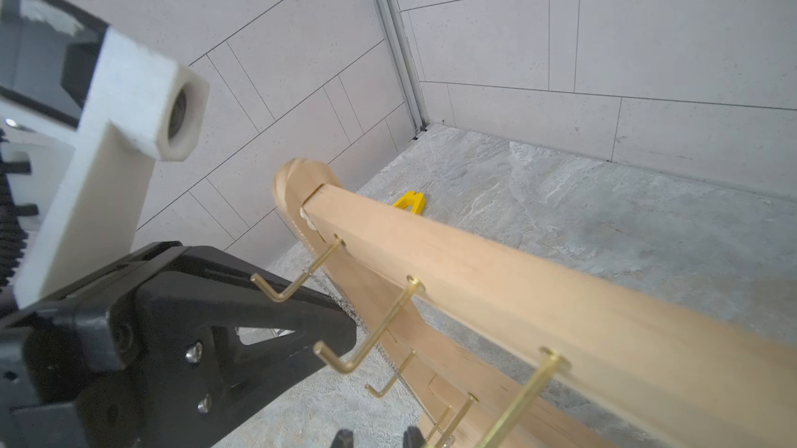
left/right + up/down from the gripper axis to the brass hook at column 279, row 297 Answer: left by 0.038 metres / up by 0.022 metres
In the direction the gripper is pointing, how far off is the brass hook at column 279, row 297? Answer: about 0.040 metres
